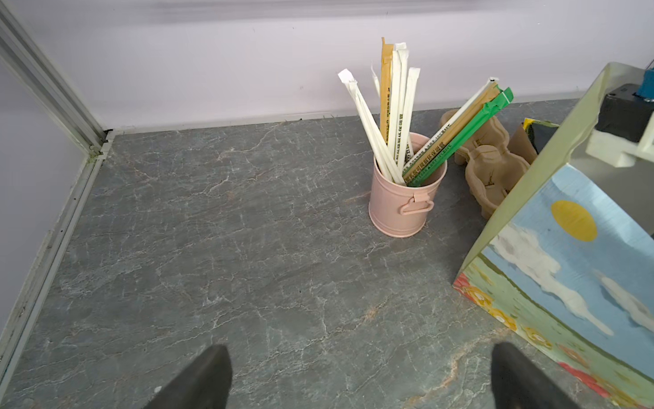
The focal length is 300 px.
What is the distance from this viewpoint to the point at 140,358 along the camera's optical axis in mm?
384

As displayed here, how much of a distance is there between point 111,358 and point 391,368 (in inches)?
13.01

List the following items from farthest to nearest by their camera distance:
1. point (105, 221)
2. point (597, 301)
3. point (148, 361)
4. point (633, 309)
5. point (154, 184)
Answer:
1. point (154, 184)
2. point (105, 221)
3. point (148, 361)
4. point (597, 301)
5. point (633, 309)

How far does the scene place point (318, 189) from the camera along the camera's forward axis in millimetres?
503

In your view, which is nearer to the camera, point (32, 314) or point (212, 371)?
point (212, 371)

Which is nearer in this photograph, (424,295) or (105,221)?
(424,295)

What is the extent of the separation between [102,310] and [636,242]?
0.550 meters

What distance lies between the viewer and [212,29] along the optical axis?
1.623ft

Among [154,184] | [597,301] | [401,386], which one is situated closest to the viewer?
[597,301]

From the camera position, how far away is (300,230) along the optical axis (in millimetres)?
464

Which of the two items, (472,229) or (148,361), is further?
(472,229)

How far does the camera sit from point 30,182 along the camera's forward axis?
50.5cm

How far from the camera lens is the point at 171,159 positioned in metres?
0.554

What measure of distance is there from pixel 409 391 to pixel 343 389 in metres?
0.076

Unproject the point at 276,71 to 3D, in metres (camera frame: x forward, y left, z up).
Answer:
(0.558, 0.090, 0.231)

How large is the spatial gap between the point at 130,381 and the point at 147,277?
4.62 inches

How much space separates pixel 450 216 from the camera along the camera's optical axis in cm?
46.2

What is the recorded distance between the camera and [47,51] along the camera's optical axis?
50.7 cm

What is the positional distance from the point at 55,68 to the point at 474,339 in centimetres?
74.3

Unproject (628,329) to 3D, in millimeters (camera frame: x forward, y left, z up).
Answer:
(221, -242, -93)

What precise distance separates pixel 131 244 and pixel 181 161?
0.154m

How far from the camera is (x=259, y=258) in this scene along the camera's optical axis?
1.453 ft

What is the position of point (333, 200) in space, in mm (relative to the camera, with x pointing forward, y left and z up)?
(490, -14, 6)
